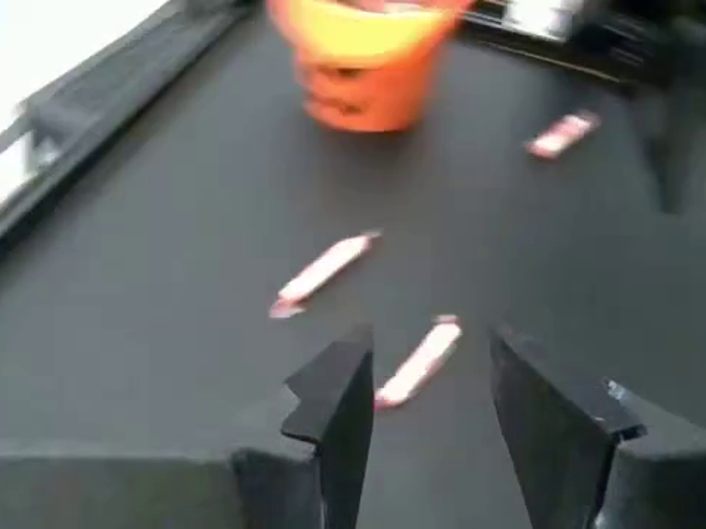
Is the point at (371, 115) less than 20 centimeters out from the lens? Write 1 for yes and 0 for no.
0
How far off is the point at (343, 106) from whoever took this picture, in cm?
41.6
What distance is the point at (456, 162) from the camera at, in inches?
16.3
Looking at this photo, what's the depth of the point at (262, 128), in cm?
42.7
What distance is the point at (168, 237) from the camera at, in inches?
14.0
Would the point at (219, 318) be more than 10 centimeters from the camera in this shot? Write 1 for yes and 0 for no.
1
